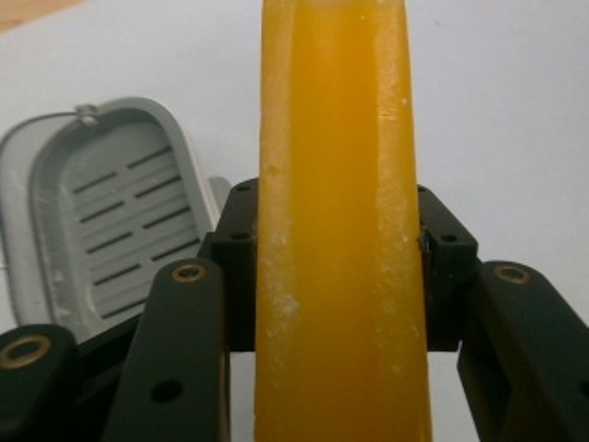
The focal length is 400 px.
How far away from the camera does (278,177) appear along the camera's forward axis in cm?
8.2

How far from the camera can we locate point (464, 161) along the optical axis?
9.78 inches

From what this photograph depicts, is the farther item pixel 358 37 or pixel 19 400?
pixel 358 37

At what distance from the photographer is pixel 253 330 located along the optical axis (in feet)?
0.28

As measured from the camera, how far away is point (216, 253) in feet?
0.27

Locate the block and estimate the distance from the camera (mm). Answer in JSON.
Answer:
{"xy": [335, 221], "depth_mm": 79}

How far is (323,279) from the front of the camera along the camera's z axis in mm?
77

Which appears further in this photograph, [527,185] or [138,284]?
[527,185]

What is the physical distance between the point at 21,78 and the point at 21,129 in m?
0.09

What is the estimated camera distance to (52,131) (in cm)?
19.0

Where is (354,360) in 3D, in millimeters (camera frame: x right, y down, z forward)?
(11, 26, 74)

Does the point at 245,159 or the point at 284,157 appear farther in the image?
the point at 245,159

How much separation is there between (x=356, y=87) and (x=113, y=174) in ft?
0.50

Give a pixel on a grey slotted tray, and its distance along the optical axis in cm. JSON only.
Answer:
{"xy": [109, 212], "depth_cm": 19.5}

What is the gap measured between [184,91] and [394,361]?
223 millimetres

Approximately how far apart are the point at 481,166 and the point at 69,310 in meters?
0.24

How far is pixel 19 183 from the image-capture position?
0.607ft

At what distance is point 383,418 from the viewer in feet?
0.24

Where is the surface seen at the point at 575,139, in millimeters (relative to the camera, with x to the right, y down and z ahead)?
(184, -54, 256)
